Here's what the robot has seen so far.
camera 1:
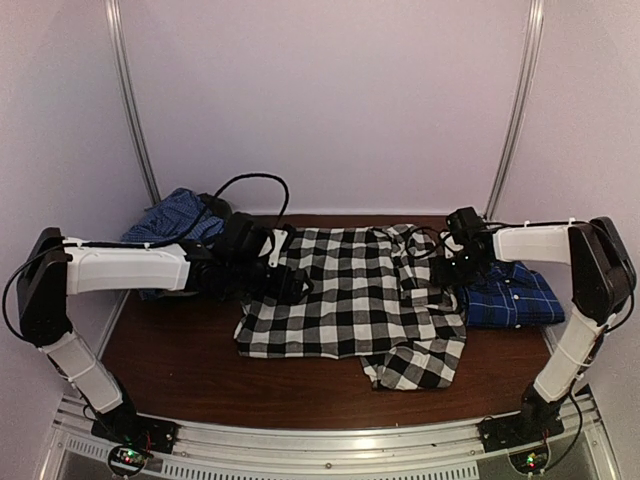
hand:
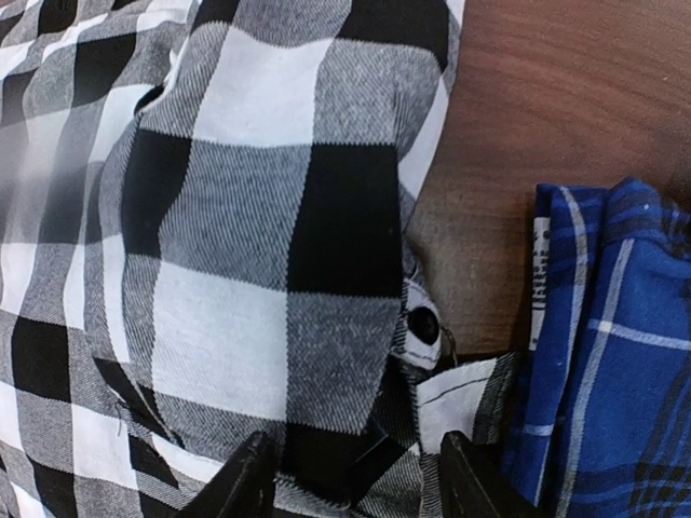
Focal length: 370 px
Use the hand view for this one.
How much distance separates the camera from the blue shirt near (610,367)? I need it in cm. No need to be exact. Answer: 8 centimetres.
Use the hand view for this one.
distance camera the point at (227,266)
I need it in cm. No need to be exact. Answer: 9 centimetres.
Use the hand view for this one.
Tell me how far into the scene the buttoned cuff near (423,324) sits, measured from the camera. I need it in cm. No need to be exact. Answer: 11 centimetres.
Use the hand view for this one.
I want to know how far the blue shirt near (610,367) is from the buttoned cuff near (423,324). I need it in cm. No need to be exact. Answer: 6 centimetres.
